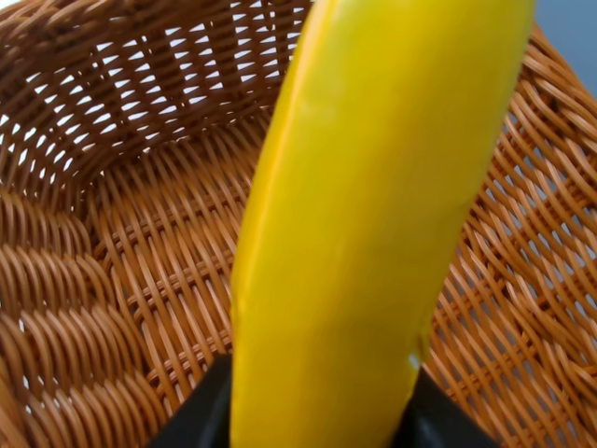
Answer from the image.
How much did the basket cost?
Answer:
The photo doesn't show what the basket cost, so I can't tell.
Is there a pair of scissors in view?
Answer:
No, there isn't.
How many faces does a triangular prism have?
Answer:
A triangular prism has five faces.
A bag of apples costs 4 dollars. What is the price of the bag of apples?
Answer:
The bag of apples costs 4 dollars.
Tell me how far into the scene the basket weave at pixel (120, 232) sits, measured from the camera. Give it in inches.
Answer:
8.1 inches
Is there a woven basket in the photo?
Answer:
Yes, there is.
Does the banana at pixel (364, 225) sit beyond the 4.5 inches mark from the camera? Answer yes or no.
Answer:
no
